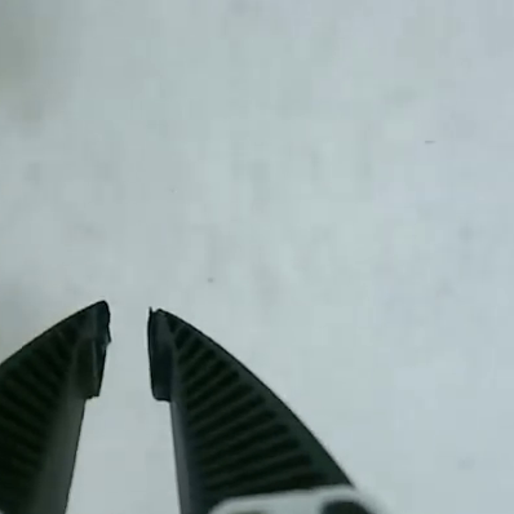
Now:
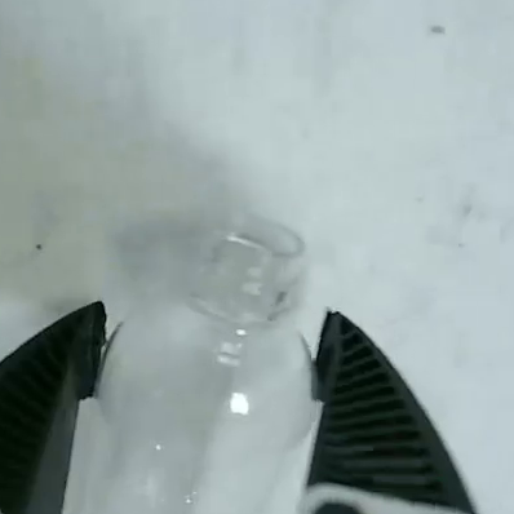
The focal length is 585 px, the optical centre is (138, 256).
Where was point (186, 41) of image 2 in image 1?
[280, 159]
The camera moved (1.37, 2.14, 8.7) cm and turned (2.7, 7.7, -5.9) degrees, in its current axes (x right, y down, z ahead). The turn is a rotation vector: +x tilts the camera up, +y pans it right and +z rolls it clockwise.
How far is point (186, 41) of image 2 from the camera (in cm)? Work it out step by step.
Match in image 1: (280, 159)
Lens distortion: small
Corrected for the turn = (280, 159) rotated by (-2.7, -7.7, 5.9) degrees = (206, 200)
Parallax in y = 200 - 41 = 159 px
Pixels from centre = 200 - 256 = -56 px
Depth = (focal length * move down - pixels from centre * move ahead) / parallax = (585 * 2.14 - (-56) * 8.7) / 159 = (1251.9 - (-487.2)) / 159 = 1739.1 / 159 = 10.9 cm
